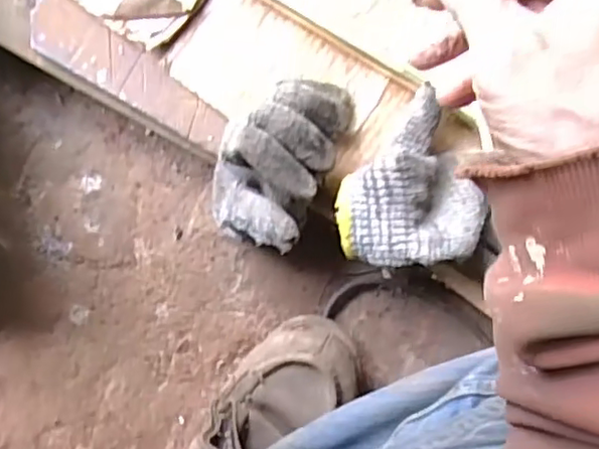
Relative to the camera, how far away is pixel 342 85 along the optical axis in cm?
53.1

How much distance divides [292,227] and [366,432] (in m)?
0.149

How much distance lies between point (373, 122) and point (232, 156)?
0.139 meters

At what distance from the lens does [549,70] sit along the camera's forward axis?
0.723 ft

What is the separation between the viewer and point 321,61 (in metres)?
0.527

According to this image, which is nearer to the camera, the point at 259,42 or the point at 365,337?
the point at 259,42

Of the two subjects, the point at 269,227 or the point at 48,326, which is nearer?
the point at 269,227

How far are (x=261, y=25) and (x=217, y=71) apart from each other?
0.052m

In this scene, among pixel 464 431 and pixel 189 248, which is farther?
pixel 189 248

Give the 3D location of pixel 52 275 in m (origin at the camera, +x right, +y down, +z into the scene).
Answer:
(-0.204, 0.042, 0.515)

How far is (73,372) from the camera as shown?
0.517 meters

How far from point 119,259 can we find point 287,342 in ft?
0.513

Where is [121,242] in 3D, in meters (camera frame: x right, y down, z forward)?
(-0.149, 0.015, 0.526)

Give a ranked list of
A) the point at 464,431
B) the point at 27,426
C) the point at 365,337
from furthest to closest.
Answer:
the point at 365,337 > the point at 27,426 > the point at 464,431

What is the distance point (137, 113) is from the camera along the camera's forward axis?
1.631 ft

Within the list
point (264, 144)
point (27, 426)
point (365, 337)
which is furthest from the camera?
point (365, 337)

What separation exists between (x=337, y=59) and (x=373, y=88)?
38 mm

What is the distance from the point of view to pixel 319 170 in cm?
49.4

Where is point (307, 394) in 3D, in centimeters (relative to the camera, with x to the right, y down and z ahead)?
(0.6, 13.2, 49.7)

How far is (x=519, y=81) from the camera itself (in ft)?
0.732

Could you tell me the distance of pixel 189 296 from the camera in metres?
0.538

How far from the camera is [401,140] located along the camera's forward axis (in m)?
0.518

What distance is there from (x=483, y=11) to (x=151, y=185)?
13.94 inches
